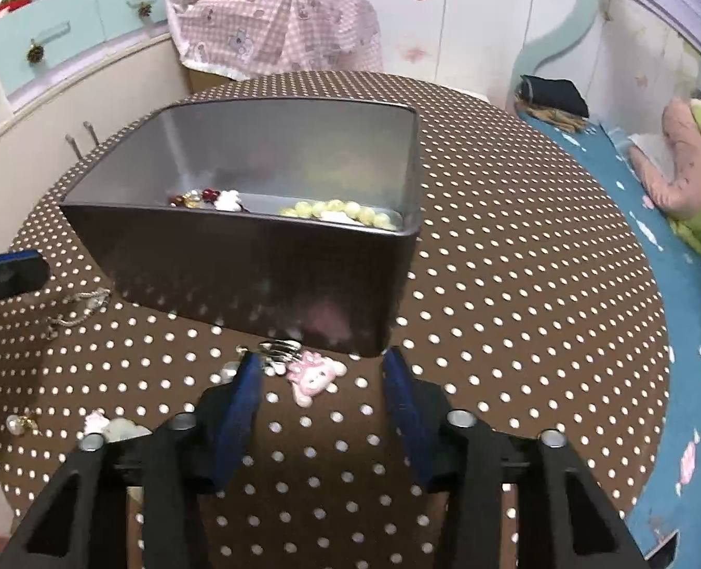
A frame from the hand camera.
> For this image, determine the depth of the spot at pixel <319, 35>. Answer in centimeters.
78.2 cm
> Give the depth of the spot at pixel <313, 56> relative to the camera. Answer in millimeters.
790 mm
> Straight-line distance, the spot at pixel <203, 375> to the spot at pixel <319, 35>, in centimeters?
105.4 cm
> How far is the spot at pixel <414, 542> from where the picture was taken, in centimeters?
8.7 cm
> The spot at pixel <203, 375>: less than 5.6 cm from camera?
no
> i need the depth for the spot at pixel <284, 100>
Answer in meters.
0.141 m
